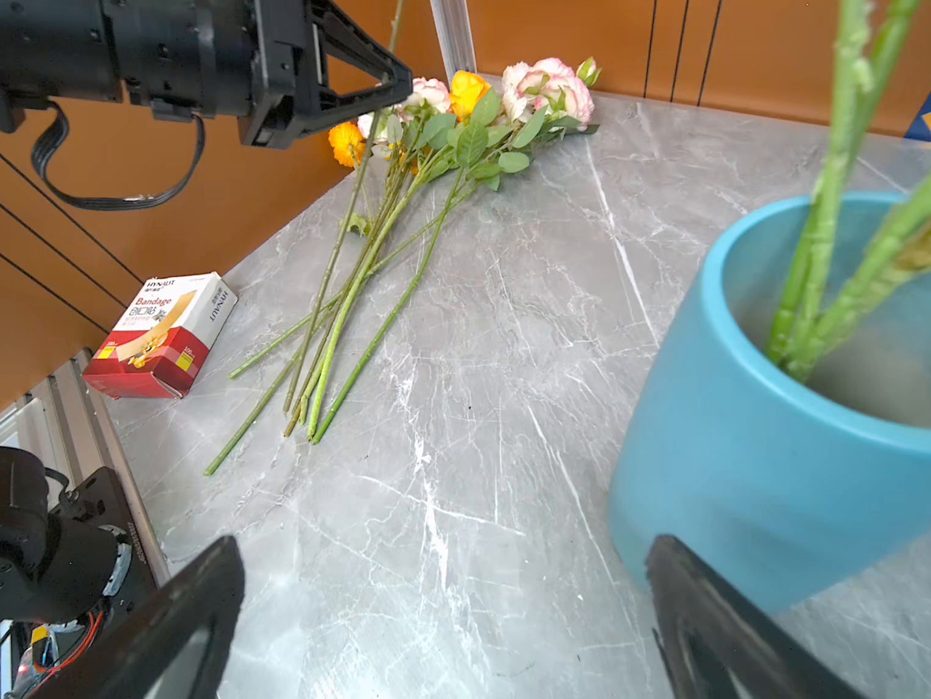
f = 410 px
**Question:** If someone slid the blue vase farther out on the gripper's same side, would it move right or left as seen by the camera?
A: left
B: right
**Answer:** B: right

**Question:** The blue vase lands on which side, left or right, if the image is flipped side-to-side?
A: right
B: left
**Answer:** B: left

